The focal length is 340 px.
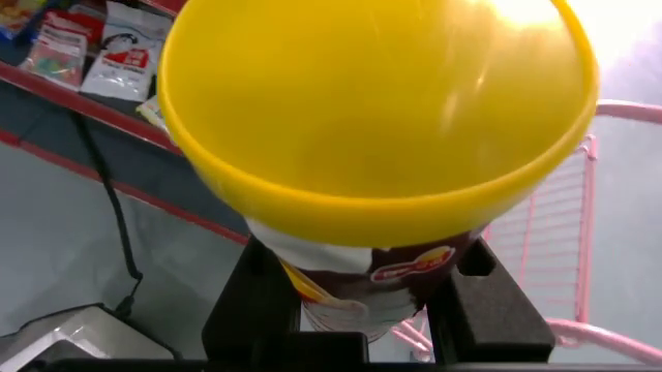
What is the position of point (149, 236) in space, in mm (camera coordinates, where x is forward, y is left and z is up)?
(1146, 602, -164)

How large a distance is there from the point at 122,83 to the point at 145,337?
73.1 cm

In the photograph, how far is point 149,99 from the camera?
0.741m

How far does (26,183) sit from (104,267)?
393 millimetres

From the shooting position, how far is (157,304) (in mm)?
1080

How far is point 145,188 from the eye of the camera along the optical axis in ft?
3.573

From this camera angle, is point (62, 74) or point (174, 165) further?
point (174, 165)

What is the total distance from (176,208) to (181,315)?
34.0 centimetres

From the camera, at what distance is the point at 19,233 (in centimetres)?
108.7

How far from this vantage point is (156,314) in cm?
107.1

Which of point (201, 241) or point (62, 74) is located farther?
point (201, 241)

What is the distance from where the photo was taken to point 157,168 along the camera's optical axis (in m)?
1.117

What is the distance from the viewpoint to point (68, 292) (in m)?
1.051

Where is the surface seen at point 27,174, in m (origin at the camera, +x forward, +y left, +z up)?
(1.135, 1.002, 0.044)

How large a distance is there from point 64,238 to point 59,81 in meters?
0.598

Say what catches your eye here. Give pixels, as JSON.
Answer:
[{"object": "yellow lid", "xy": [378, 114]}]

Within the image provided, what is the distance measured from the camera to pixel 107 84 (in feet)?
2.436
